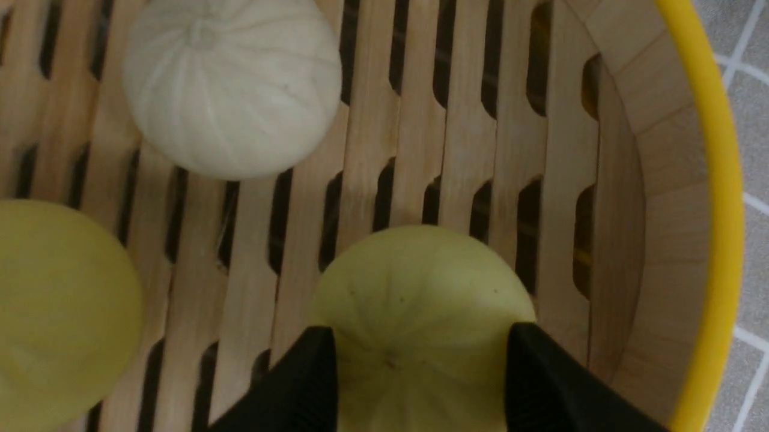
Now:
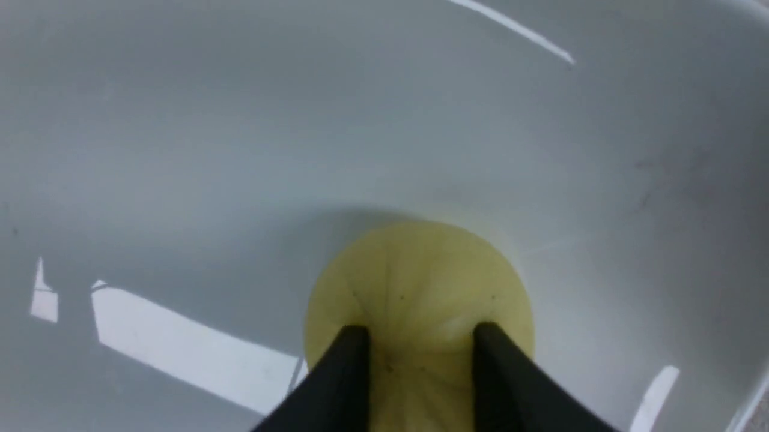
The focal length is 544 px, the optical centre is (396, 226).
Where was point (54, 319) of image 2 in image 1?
out of view
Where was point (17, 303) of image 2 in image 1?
out of view
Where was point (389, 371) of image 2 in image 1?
moved
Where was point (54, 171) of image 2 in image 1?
out of view
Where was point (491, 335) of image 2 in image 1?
on the gripper
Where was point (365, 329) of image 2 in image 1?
on the gripper
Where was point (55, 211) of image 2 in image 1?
out of view
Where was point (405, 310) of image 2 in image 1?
moved
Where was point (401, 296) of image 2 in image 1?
moved
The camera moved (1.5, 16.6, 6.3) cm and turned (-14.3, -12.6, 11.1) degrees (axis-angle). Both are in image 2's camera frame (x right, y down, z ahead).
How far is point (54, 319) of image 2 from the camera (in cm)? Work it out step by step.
Same point in image 1: out of view, so can't triangulate
Estimated depth ≈ 17.4 cm
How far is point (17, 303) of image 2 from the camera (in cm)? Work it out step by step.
Same point in image 1: out of view, so can't triangulate
Estimated depth ≈ 17.4 cm
